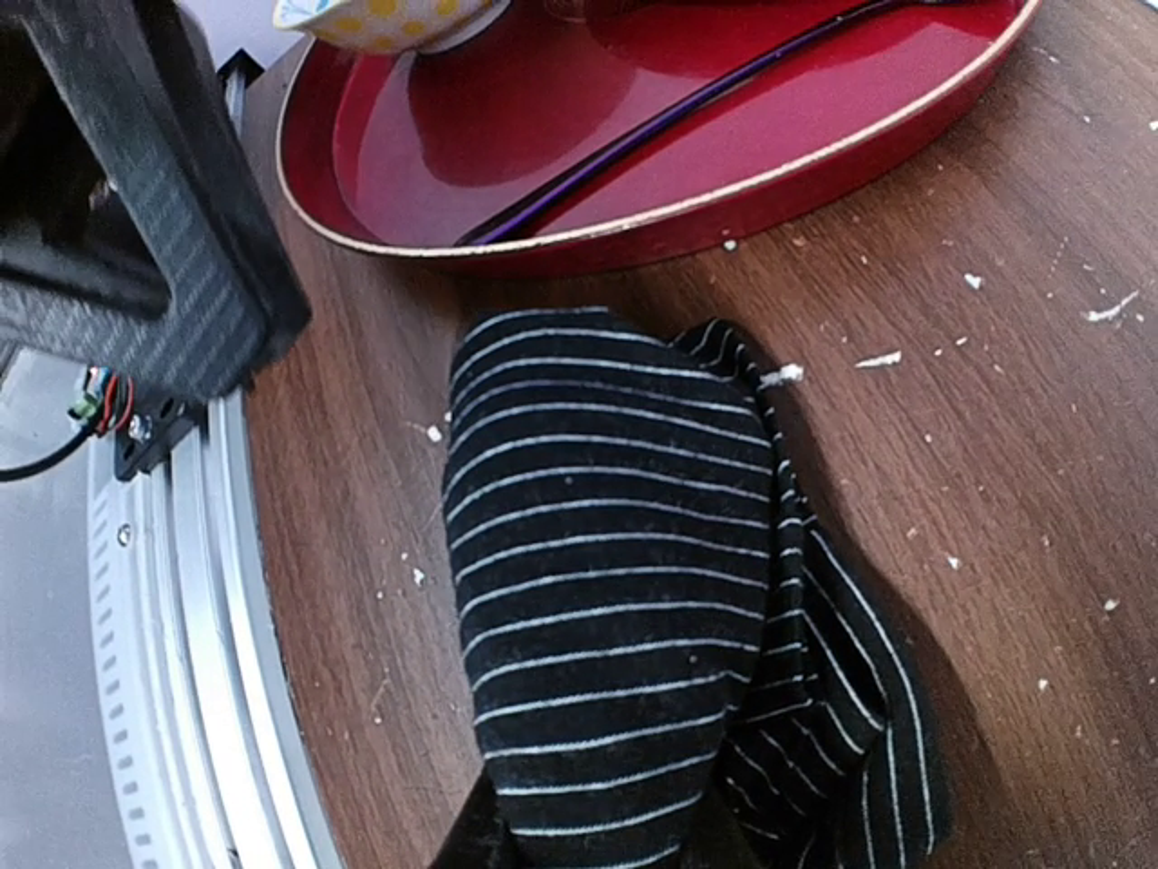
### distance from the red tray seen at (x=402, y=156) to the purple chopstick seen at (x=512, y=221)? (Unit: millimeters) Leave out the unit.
74

